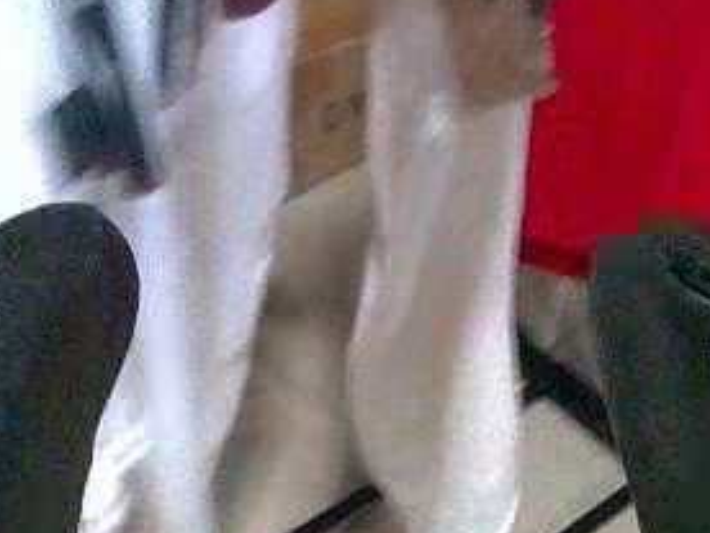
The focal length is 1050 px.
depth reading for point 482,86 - 41.3 centimetres
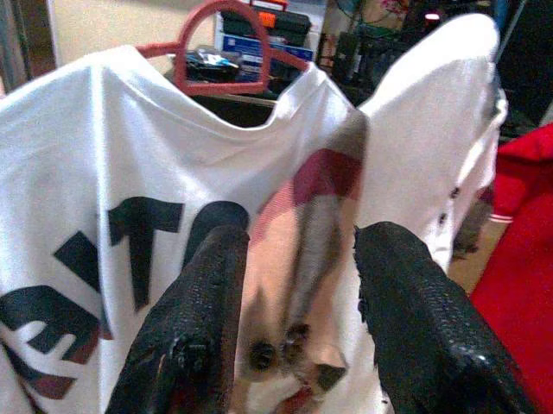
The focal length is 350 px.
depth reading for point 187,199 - 27.5 centimetres
